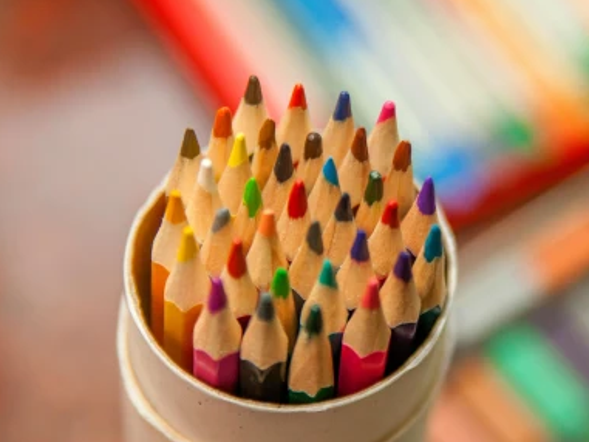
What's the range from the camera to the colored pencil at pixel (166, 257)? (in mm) About 349 mm from the camera.
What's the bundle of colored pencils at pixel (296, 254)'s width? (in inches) Best guess: 2.2 in.
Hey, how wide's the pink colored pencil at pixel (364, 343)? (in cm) Around 0.8 cm, I'd say.
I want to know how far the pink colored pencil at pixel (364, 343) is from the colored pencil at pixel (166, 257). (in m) I get 0.039 m.
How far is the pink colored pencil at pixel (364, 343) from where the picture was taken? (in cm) Around 34.2 cm.
